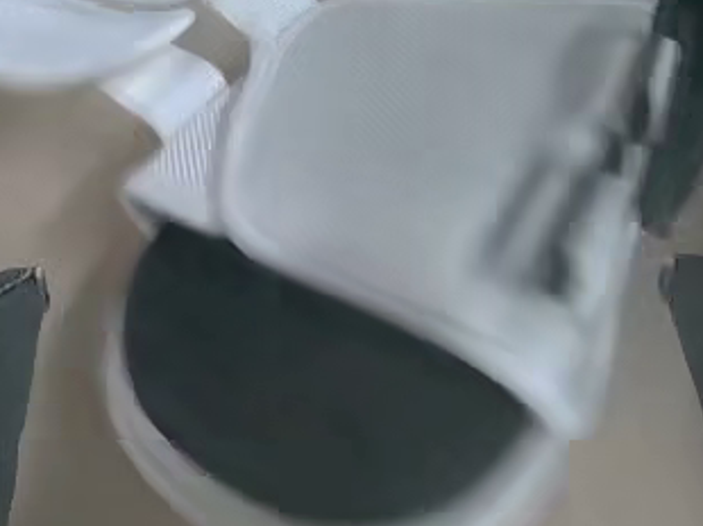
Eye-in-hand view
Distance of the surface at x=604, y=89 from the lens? 189 mm.
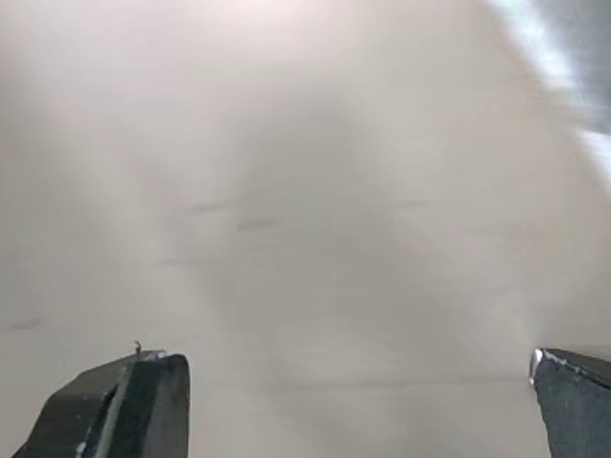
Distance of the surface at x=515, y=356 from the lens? 102 mm.
